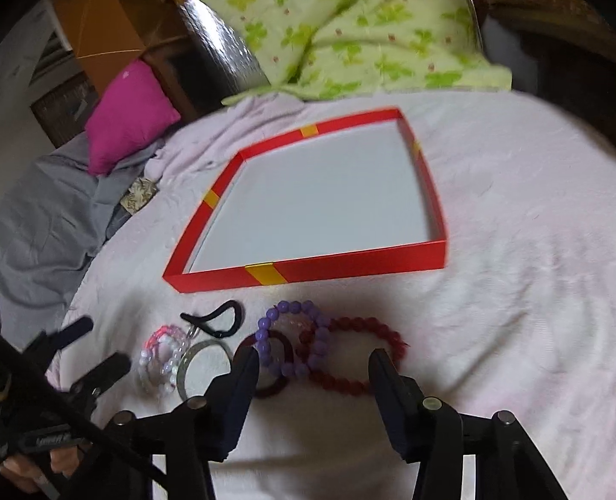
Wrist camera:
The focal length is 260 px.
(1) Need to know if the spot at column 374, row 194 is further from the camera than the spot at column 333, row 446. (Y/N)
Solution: Y
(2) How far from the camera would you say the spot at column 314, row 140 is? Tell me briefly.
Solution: I'd say 14.9 inches.
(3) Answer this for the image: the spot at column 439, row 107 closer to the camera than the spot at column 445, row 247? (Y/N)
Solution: N
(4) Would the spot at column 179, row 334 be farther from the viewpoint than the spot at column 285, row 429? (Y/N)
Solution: Y
